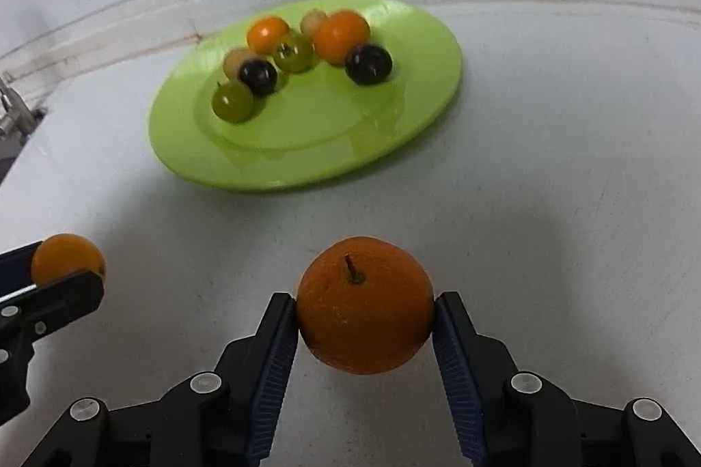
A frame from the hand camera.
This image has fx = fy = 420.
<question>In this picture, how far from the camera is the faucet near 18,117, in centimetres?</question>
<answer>Somewhere near 34.5 centimetres.</answer>
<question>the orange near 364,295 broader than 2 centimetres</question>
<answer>yep</answer>
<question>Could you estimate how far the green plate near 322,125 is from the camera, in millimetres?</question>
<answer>Its depth is about 253 millimetres.</answer>
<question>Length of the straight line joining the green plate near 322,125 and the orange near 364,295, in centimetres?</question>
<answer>My estimate is 16.6 centimetres.</answer>
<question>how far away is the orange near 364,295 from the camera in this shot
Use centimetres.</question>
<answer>Somewhere near 10.4 centimetres.</answer>
